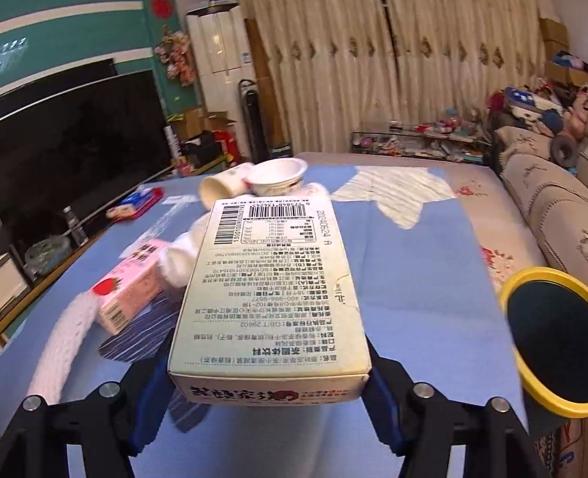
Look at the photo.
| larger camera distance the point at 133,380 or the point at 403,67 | The point at 403,67 |
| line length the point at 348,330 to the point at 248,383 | 4cm |
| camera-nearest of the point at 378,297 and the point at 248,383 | The point at 248,383 |
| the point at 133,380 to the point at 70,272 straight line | 44cm |
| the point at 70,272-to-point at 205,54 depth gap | 179cm |
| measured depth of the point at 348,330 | 10cm |
